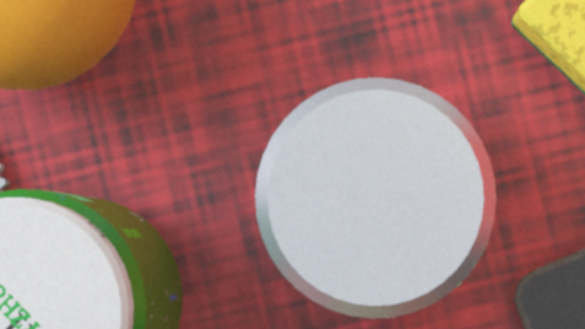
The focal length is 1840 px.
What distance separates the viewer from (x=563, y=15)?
635 millimetres

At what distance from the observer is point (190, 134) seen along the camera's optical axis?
676mm

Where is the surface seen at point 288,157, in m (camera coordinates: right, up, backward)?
(-0.001, 0.002, -0.564)

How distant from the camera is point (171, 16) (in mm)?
678

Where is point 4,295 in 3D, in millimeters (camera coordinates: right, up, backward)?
(-85, -38, -542)

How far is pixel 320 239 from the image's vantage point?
1.844 feet

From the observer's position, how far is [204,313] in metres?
0.673

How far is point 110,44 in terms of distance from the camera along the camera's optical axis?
0.638 metres

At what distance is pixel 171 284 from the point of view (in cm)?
63.4

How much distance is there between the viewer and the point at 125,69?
2.224 feet

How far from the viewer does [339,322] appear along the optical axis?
26.40 inches
